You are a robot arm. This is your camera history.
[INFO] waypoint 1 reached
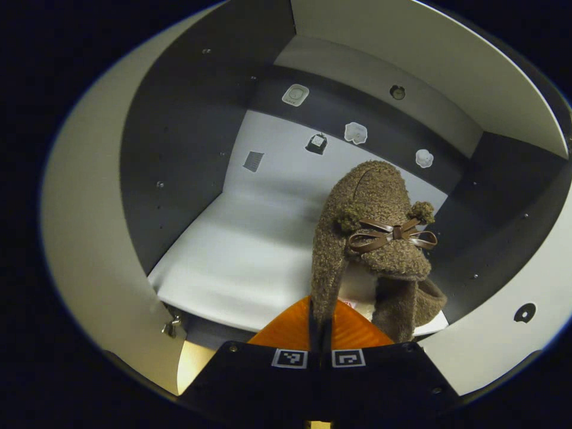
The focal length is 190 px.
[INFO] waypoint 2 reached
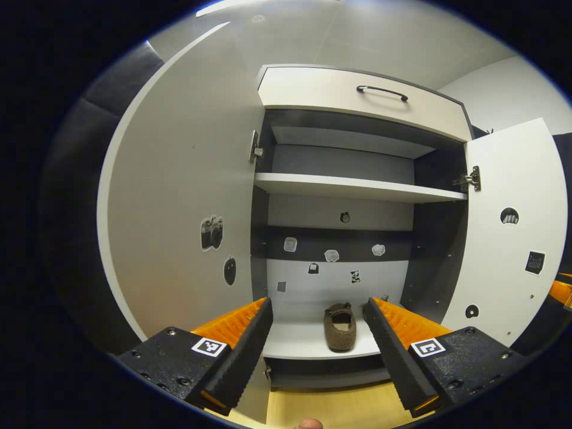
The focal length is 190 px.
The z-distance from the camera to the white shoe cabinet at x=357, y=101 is 298 mm.
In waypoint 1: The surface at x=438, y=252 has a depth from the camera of 308 mm.
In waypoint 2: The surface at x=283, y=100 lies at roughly 308 mm from the camera.
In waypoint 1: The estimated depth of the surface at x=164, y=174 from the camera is 164 mm.
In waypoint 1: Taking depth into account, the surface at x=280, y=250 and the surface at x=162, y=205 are 185 mm apart.
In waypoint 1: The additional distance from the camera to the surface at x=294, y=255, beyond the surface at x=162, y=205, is 106 mm.
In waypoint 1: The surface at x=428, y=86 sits 182 mm from the camera.
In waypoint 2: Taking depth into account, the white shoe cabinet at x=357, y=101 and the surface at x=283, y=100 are 146 mm apart.
